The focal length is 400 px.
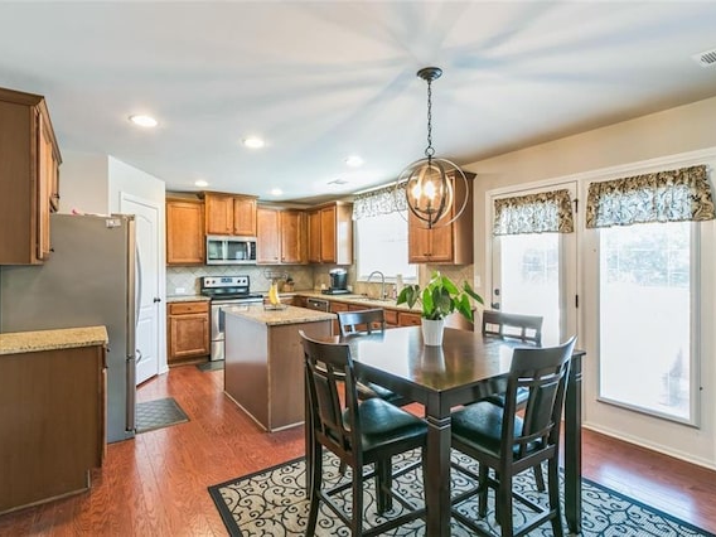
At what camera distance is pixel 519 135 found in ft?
11.1

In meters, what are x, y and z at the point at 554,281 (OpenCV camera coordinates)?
(1.76, 0.12, 3.56)

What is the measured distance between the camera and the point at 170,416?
3578 millimetres

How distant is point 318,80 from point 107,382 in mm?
2693

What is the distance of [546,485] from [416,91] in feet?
8.52

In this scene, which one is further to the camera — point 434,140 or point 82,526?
point 434,140

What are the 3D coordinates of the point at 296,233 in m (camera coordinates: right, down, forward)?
(-1.03, -0.58, 6.65)

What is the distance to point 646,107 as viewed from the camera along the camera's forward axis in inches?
110

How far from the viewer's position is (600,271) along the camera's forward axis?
3.23 m

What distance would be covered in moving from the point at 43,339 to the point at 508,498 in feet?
8.97

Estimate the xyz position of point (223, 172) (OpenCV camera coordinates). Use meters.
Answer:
(-1.55, -1.11, 4.56)

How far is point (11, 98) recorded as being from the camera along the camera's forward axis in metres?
2.16

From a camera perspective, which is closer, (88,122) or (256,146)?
(88,122)

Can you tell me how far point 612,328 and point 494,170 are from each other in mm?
1815

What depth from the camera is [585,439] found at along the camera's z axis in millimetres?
3135

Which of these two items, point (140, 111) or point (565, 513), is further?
point (140, 111)

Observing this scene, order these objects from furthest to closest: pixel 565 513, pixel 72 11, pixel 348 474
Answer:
pixel 348 474
pixel 565 513
pixel 72 11

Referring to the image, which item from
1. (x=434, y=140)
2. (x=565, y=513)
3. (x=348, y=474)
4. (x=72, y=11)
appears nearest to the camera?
(x=72, y=11)

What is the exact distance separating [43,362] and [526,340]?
2928 mm

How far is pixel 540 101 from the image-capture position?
8.77ft

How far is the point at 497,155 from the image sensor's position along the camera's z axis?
13.0ft

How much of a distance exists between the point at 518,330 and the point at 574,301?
59 cm

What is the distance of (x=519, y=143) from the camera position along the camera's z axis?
3.58 meters
